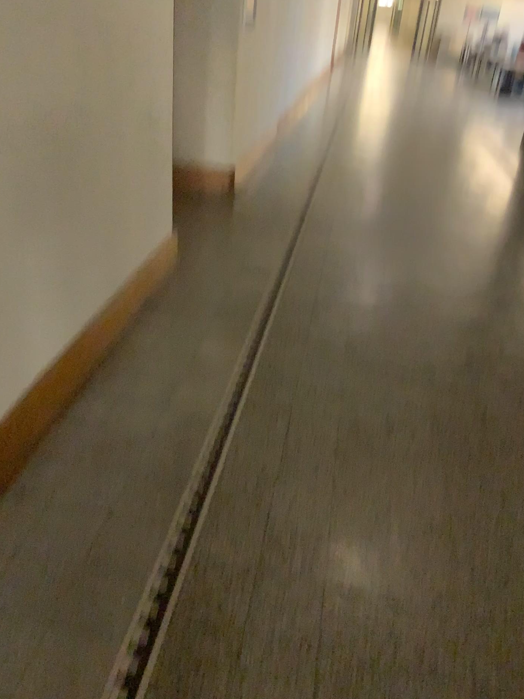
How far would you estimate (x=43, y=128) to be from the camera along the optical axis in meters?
1.88

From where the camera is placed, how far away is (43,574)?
169 centimetres

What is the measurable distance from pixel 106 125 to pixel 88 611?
177cm

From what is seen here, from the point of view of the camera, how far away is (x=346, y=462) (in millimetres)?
2206

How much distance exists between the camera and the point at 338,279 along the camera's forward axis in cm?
358

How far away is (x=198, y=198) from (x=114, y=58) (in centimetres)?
234

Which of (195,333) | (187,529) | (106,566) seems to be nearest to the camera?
(106,566)

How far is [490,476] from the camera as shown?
220 cm

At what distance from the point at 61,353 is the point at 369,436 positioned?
1.23 meters

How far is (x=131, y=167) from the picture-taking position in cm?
275

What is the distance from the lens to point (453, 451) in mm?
2310

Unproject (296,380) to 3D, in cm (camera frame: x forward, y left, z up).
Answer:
(264, -15, -14)

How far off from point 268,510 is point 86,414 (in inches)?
32.7

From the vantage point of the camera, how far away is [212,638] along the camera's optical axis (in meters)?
1.56

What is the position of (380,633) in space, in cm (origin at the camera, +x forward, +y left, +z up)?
(162, -32, -77)

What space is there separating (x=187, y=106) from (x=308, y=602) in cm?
408

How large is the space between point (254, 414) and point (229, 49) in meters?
3.32

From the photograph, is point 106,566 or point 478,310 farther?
point 478,310

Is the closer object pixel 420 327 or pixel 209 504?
pixel 209 504

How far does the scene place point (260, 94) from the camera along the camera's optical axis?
4873mm

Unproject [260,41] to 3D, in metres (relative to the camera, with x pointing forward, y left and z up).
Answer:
(4.63, 0.01, 2.41)

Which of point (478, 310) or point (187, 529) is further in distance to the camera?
point (478, 310)

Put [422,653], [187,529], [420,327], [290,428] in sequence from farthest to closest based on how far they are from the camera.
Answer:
1. [420,327]
2. [290,428]
3. [187,529]
4. [422,653]
